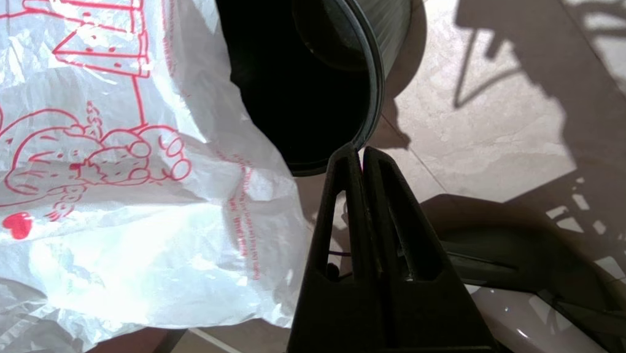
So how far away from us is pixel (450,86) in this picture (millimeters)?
627 mm
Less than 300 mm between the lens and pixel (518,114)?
No
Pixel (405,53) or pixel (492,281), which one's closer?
Pixel (492,281)
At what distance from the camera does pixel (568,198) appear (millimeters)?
650 mm
